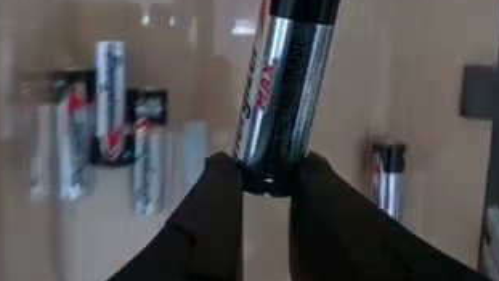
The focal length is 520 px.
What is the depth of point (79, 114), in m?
0.201
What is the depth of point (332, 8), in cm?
9.6
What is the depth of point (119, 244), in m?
0.220
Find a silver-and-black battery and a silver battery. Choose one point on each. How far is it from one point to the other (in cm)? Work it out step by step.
Silver-and-black battery: at (73, 81), depth ≈ 20.7 cm
Silver battery: at (111, 127), depth ≈ 20.0 cm
Gap across the image ≈ 2.5 cm
Depth gap = 20.7 − 20.0 = 0.7 cm
Distance = √(gap across the image² + depth gap²) = √(2.5² + 0.7²) = 2.6 cm
